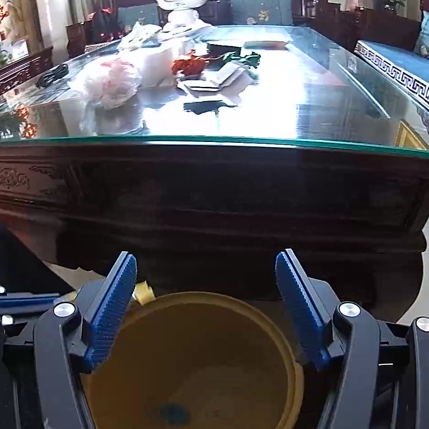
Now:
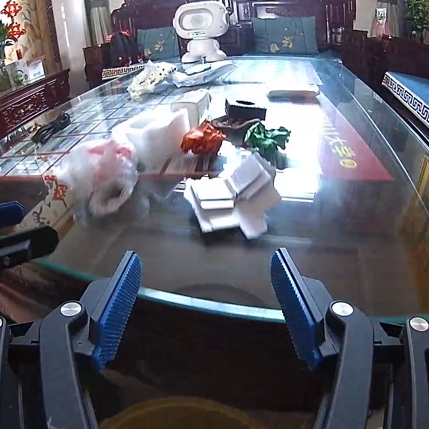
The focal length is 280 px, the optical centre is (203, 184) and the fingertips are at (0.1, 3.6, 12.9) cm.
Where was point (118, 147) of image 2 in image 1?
[123, 61]
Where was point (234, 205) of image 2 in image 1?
[218, 90]
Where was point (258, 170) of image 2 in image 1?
[235, 68]
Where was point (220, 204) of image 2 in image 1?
[206, 89]
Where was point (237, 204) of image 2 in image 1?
[220, 90]
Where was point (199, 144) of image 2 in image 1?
[187, 64]
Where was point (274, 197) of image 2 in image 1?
[247, 83]
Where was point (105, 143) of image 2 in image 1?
[113, 59]
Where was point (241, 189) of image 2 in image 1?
[222, 81]
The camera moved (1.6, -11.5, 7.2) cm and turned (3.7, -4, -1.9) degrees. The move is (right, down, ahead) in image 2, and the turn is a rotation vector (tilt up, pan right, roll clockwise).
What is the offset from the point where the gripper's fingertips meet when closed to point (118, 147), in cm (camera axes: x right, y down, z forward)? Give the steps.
Same point in image 1: (123, 61)
Lens distortion: too large to triangulate
Estimated depth ≈ 31.3 cm
Right of the camera ≈ -9.9 cm
Down from the camera ≈ -4.3 cm
Offset = (right, down, depth) − fingertips = (-9.9, -4.3, 31.3) − (0.1, 3.6, 12.9) = (-10.0, -7.9, 18.4) cm
Would closing now pinch that exact spot? no
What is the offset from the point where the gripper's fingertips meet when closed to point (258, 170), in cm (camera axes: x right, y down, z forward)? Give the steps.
Same point in image 1: (235, 68)
Lens distortion: too large to triangulate
Estimated depth ≈ 27.9 cm
Right of the camera = (x − centre x) × depth ÷ focal length = (258 − 203) × 27.9 ÷ 280 = 5.5 cm
Down from the camera = (y − centre y) × depth ÷ focal length = (170 − 184) × 27.9 ÷ 280 = -1.4 cm
Offset = (right, down, depth) − fingertips = (5.5, -1.4, 27.9) − (0.1, 3.6, 12.9) = (5.4, -5.0, 15.0) cm
Would closing now pinch that exact spot? no
